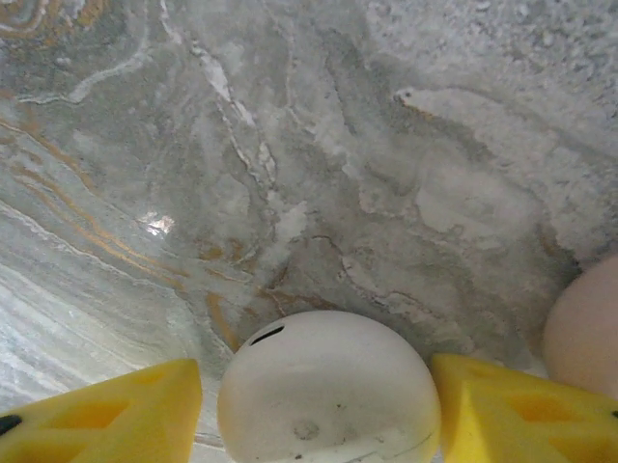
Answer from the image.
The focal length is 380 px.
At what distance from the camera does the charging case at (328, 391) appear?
7.3 cm.
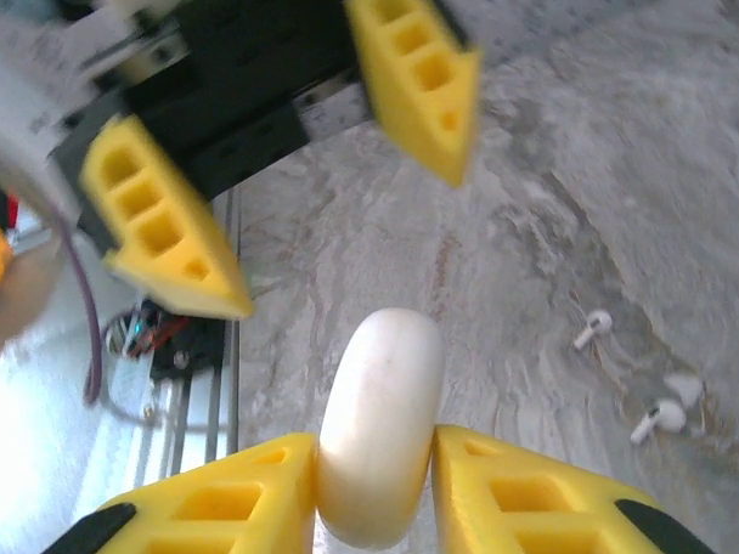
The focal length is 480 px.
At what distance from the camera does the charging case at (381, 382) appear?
8.3 cm.
